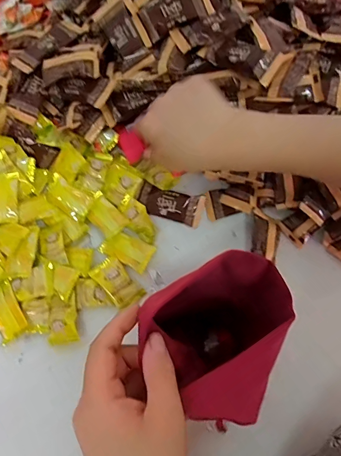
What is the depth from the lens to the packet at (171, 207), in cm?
40.9
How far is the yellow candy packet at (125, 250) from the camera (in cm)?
39.4
